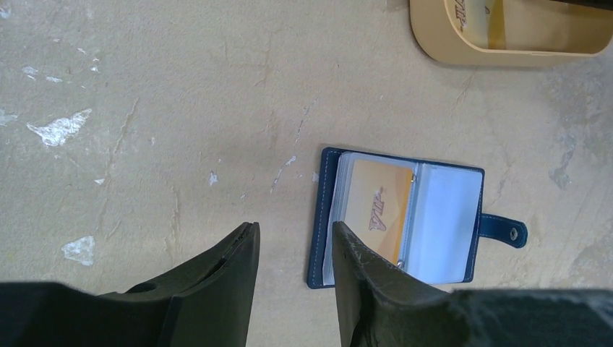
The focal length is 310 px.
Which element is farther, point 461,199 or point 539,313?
point 461,199

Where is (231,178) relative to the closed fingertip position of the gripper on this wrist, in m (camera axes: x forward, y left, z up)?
(0.058, 0.045, 0.024)

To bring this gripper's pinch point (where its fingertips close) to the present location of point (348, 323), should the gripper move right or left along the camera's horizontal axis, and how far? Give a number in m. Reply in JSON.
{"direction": "right", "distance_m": 0.018}

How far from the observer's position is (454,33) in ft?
0.685

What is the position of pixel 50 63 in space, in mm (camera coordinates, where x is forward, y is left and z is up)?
(169, 144, 62)

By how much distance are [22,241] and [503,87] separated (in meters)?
0.374

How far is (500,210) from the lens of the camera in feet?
0.959

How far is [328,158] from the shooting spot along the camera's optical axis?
22.3 cm

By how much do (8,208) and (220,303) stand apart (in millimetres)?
166

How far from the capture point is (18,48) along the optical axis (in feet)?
0.539

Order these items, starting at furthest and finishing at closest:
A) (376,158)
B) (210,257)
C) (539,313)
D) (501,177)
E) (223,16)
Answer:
(501,177)
(376,158)
(223,16)
(210,257)
(539,313)

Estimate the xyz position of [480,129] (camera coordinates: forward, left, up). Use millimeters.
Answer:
(277, -152, 42)

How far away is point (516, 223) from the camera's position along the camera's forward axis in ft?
0.813

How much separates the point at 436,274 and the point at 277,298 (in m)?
0.133

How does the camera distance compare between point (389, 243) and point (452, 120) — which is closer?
point (389, 243)

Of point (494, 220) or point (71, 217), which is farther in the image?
point (494, 220)

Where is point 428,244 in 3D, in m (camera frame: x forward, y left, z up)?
(0.251, -0.095, -0.055)

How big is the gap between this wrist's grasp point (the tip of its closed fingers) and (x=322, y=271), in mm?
91

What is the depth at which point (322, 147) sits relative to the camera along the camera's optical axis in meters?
0.227

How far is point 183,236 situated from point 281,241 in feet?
0.215

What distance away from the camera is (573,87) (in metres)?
0.316

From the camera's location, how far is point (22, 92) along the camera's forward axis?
0.166m

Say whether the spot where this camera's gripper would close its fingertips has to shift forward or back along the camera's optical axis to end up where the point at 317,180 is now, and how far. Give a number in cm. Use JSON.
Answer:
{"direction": "forward", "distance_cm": 7.9}

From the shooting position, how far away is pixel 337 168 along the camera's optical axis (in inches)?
8.73

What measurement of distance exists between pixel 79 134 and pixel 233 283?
0.147 metres

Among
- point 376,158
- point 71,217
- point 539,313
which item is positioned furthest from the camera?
point 376,158

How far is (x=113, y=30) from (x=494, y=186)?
0.320m
